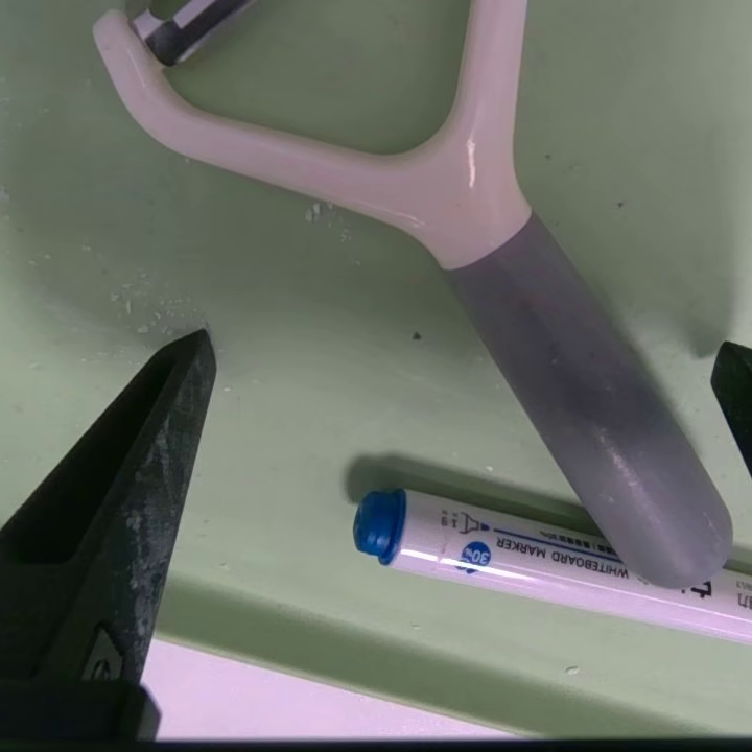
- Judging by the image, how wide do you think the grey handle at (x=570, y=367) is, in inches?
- 0.9 inches or so.
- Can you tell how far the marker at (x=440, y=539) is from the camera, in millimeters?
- About 134 millimeters.
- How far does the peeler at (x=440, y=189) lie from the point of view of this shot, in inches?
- Somewhere near 4.0 inches.
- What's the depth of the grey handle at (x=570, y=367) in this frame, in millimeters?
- Its depth is about 112 millimeters.
